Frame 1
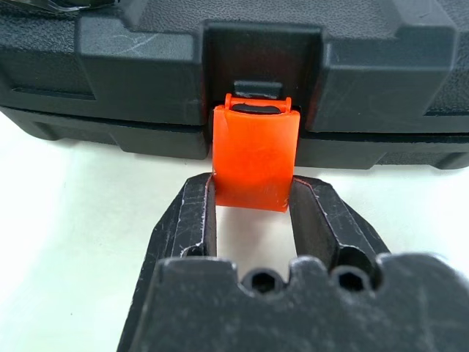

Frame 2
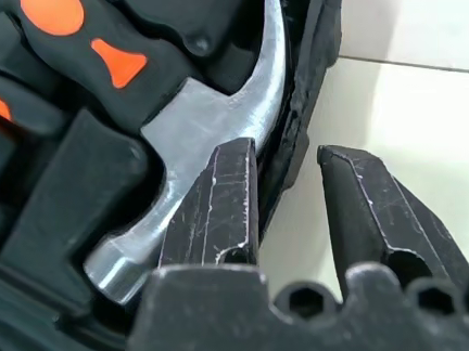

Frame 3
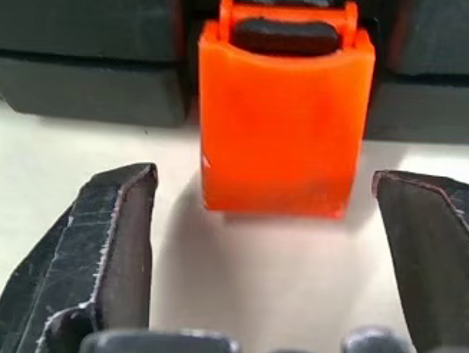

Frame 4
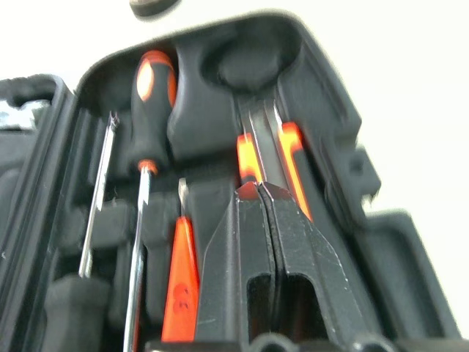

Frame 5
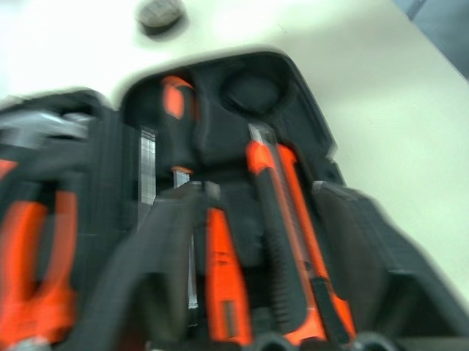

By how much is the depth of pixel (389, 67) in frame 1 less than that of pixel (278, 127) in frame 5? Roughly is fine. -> 127 mm
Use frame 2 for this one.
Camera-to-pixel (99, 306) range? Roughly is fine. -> 124 mm
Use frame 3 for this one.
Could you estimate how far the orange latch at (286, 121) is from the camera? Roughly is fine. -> 94 mm
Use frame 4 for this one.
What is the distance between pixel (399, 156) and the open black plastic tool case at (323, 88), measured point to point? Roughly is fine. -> 48 mm
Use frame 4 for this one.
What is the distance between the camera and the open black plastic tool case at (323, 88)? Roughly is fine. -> 133 mm
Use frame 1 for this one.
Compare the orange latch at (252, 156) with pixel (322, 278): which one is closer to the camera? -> pixel (322, 278)
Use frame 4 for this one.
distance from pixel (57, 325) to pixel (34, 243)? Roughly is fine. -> 38 mm
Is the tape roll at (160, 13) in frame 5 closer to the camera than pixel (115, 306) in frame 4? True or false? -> false
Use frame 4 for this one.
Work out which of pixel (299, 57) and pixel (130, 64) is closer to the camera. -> pixel (299, 57)
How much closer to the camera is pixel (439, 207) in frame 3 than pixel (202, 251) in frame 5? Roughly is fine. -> 80 mm
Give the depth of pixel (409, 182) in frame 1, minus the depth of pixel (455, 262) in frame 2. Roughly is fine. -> 64 mm
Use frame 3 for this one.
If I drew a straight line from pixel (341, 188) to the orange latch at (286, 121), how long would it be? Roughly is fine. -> 18 mm
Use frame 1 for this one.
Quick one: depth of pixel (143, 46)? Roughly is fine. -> 86 mm
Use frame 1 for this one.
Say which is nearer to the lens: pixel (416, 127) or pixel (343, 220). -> pixel (343, 220)
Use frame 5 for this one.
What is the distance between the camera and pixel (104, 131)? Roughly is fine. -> 218 mm
